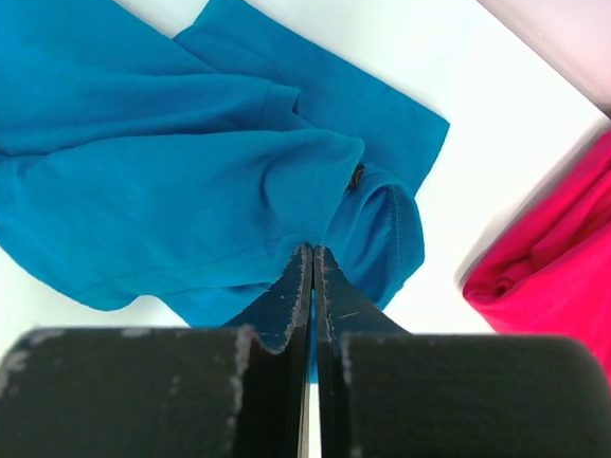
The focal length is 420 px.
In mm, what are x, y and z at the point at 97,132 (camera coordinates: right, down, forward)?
(-99, -46, 198)

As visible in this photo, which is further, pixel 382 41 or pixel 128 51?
pixel 382 41

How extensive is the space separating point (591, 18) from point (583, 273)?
0.17 meters

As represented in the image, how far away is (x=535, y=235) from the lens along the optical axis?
29.8cm

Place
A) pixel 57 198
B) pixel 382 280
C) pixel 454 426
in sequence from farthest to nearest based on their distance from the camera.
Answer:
pixel 382 280 > pixel 57 198 > pixel 454 426

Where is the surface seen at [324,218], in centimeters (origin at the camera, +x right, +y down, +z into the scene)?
(1.0, -0.6, 21.3)

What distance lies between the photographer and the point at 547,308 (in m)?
0.28

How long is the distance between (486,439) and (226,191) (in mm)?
199

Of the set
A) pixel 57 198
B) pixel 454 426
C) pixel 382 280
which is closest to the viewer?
pixel 454 426

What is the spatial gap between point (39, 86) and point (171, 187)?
7.5cm

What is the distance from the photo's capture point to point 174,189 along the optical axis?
209mm

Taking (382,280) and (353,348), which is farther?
(382,280)

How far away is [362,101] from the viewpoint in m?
0.25

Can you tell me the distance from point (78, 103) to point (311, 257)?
0.467ft

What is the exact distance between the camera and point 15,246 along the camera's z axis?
0.19 meters

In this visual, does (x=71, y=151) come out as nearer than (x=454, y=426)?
No

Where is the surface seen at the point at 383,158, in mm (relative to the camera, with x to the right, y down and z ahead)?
(49, -44, 257)

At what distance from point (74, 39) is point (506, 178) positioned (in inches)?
11.07

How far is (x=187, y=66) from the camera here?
209mm

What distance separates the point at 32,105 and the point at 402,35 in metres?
0.21

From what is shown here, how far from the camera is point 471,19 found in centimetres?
27.0

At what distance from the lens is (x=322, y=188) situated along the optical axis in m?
0.21

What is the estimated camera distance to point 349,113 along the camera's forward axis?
0.806 ft
